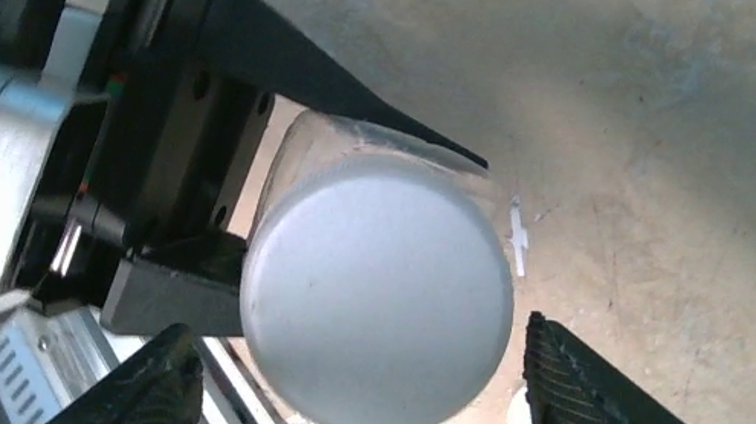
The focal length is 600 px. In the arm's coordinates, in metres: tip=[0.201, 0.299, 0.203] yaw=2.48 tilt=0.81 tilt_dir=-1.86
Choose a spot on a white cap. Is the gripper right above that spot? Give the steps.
White cap: pixel (376, 292)
Going straight down, the gripper lands at: (362, 354)
Gap right in the image: about 0.008 m
Gap up in the image: about 0.010 m
Image right, in the arm's axes = (cos(yaw), sin(yaw)) = (cos(2.48), sin(2.48)) = (-0.789, 0.614)
Image up, in the arm's axes = (-sin(yaw), cos(yaw)) = (-0.614, -0.789)
Move = gap right * image right + gap up * image up = 0.008 * (-0.789, 0.614) + 0.010 * (-0.614, -0.789) = (-0.012, -0.003) m
New position = tip + move = (0.201, 0.299) + (-0.012, -0.003) = (0.189, 0.296) m
Length of the move = sqrt((-0.012)^2 + (-0.003)^2) = 0.012 m
Lined up (within 0.02 m)? 0.012 < 0.02, so yes
